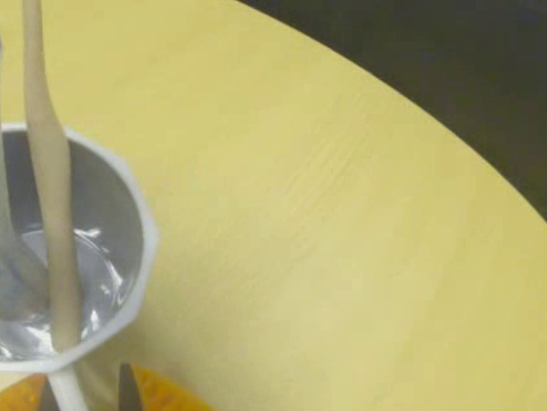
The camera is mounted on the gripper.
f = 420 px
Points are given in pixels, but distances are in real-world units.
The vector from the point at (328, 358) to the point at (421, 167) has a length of 8.6 in.
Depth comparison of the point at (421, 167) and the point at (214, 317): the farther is the point at (421, 167).
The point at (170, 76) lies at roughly 13.7 in from the camera.
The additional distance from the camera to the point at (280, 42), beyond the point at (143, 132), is 5.0 in.
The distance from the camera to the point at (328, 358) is 9.9 in.
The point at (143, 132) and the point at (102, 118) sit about 1.4 in from each other.
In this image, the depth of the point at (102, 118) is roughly 11.7 in.
